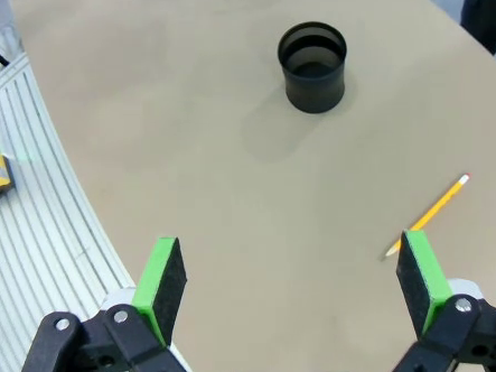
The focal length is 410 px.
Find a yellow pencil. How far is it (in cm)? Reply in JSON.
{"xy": [461, 180], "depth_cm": 48.9}
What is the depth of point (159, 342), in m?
0.094
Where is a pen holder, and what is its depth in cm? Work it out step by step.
Pixel: (312, 48)
Opposite edges: (312, 21), (312, 112)
Size in pixels = 112 − 21 = 91 px
True size ≈ 12.0 cm
Distance = focal length × true size ÷ size in pixels = 410 × 12.0 ÷ 91 = 54.1 cm
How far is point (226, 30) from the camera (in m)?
0.618
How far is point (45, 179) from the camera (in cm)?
70.6
